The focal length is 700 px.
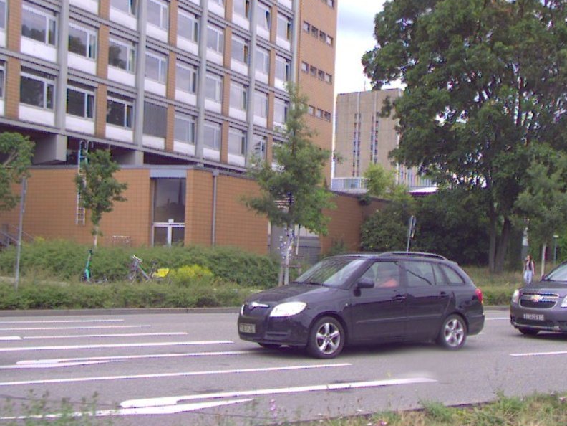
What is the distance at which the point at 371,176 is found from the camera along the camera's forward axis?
79.0 metres

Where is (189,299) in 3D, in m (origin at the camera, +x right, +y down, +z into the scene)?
(-2.48, 2.16, 18.19)

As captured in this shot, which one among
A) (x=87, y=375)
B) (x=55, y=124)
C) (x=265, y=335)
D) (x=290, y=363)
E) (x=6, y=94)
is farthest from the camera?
(x=55, y=124)

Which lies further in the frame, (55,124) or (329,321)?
(55,124)

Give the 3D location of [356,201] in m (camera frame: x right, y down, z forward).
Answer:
(4.77, -0.70, 47.39)

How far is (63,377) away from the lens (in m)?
7.11

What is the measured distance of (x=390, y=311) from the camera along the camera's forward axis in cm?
1041

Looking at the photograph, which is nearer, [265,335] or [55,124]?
[265,335]

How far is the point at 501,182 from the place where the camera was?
37.8 m

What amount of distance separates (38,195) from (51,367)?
31380 millimetres

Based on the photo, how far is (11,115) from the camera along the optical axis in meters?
38.4

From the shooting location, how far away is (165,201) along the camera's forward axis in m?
35.8

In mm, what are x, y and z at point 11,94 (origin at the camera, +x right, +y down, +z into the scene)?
(-15102, -6290, 38749)

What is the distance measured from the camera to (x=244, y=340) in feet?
35.3

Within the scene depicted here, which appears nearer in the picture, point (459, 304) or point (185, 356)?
point (185, 356)

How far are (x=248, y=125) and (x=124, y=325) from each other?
155ft

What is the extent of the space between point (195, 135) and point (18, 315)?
3982cm

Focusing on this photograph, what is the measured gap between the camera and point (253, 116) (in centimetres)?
6052

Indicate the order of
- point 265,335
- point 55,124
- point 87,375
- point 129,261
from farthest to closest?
point 55,124 → point 129,261 → point 265,335 → point 87,375

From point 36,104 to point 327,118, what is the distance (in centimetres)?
3680

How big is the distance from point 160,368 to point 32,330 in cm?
436

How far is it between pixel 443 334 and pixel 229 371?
451 centimetres

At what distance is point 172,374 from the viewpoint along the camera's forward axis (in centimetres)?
753
